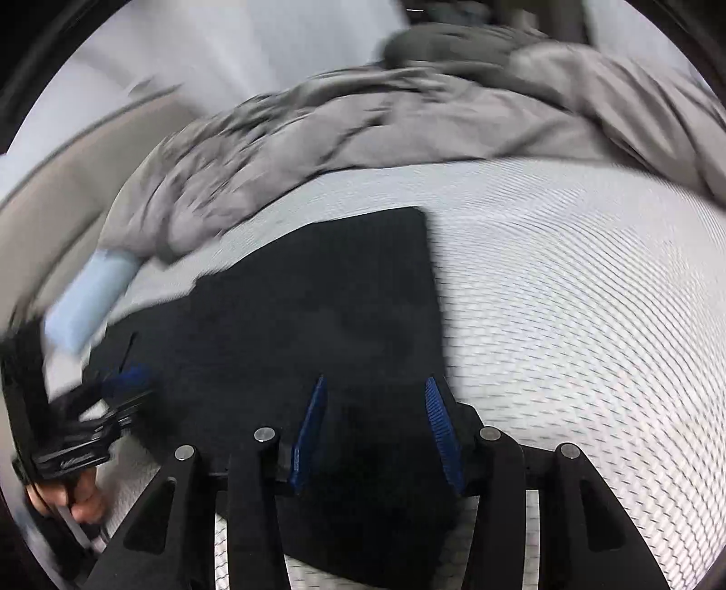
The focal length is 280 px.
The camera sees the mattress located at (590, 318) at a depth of 14.3cm.
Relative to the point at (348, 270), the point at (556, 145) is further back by 9.2cm.
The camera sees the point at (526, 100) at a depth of 28.7cm.
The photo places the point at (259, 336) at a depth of 19.1cm.
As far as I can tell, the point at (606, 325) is 13.5cm from the camera.
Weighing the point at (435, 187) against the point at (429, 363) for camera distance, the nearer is the point at (429, 363).
